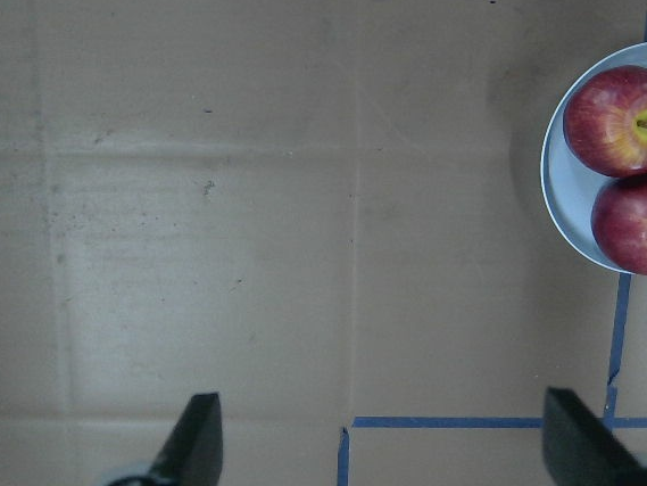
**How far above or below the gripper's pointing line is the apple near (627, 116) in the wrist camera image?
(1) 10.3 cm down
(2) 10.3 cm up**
2

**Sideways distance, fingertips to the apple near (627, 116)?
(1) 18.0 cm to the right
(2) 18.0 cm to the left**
1

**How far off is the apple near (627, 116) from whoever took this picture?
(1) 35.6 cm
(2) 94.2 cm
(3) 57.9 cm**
1

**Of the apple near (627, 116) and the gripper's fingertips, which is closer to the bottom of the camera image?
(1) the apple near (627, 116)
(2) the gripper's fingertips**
2

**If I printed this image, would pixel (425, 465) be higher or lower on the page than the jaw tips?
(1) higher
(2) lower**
2

